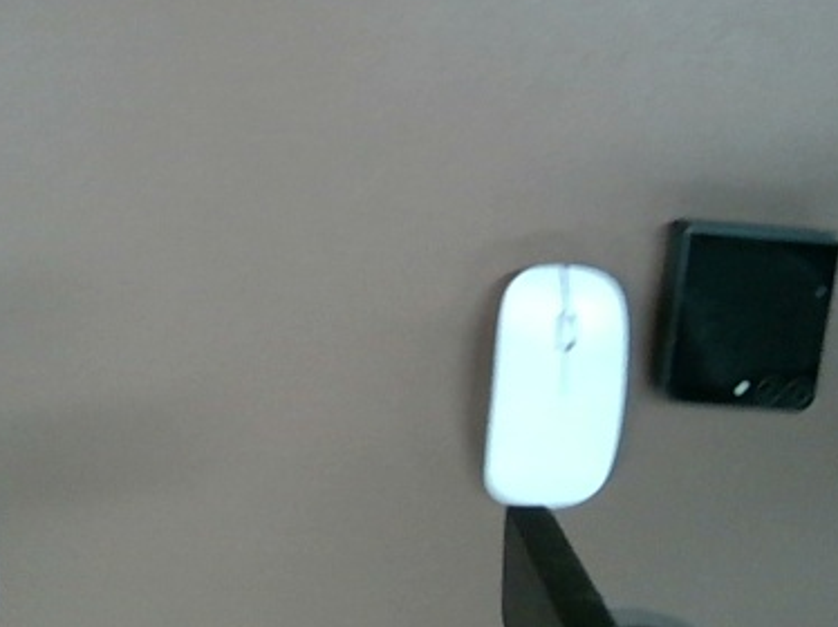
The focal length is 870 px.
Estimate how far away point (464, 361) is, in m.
0.40
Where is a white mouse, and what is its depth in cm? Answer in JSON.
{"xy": [561, 337], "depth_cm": 37.6}
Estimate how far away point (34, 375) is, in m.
0.40
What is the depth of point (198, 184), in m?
0.39
